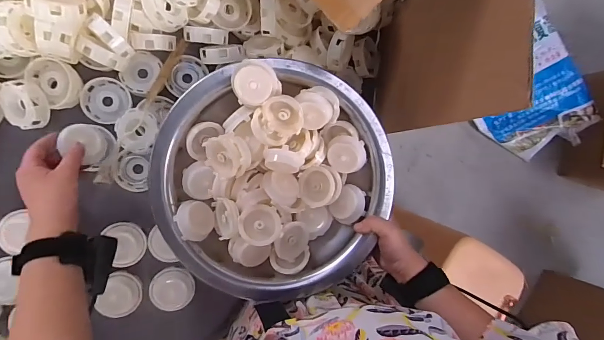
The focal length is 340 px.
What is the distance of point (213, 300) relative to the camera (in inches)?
23.56

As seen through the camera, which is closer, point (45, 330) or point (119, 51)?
point (45, 330)

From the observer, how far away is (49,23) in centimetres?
39.2

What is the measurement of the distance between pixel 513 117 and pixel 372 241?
2.856 ft

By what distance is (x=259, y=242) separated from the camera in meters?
0.43

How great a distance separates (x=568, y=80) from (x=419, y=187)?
0.62 meters

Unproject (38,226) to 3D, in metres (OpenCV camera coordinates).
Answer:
(-0.271, 0.058, 0.352)

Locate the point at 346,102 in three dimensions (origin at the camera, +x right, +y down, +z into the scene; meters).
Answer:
(0.057, -0.085, 0.434)

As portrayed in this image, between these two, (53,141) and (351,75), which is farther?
(351,75)

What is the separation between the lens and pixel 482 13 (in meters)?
0.30

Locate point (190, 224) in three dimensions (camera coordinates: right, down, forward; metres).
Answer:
(-0.137, 0.066, 0.420)

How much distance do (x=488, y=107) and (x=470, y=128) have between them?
967mm

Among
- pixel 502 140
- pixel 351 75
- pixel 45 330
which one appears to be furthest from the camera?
pixel 502 140

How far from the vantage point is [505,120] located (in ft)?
3.55

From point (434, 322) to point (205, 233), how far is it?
0.923ft

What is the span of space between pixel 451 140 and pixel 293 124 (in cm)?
98.4

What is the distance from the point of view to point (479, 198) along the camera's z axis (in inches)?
50.49

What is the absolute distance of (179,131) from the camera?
1.391ft

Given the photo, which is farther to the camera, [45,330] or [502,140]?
[502,140]

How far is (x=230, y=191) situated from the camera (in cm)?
44.9

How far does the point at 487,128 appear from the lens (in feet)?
3.68

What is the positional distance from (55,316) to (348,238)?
1.078 ft

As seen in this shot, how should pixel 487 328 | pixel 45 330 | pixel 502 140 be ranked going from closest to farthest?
1. pixel 45 330
2. pixel 487 328
3. pixel 502 140
